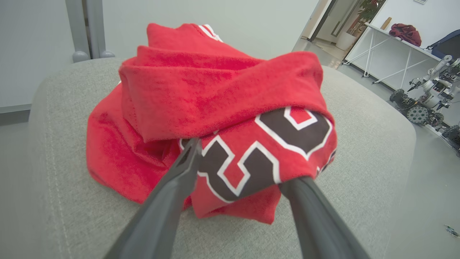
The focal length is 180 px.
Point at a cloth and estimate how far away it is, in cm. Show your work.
Position in the image: (403, 31)
Edges: (391, 26), (420, 38)
Span in pixels = √((420 − 391)² + (38 − 26)²) = 31 px
Physical span ≈ 43.9 cm
Distance from the camera = focal length × physical span ÷ span in pixels = 180 × 43.9 ÷ 31 = 254.9 cm
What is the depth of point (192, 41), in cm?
13.8
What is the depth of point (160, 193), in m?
0.070
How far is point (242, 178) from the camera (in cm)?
9.3
